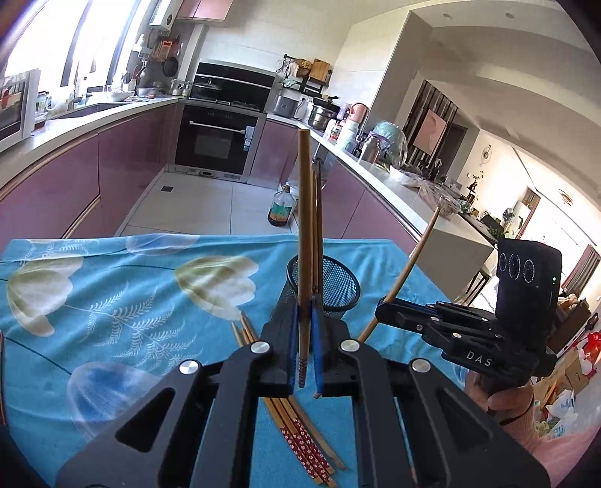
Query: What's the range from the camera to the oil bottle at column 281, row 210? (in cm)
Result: roughly 183.1 cm
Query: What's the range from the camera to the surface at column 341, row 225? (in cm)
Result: roughly 119.1 cm
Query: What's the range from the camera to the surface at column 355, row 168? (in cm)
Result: roughly 108.3 cm
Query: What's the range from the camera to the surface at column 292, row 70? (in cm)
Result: roughly 212.3 cm
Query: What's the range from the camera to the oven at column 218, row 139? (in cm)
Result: roughly 201.3 cm
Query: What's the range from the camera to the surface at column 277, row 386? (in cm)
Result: roughly 6.6 cm
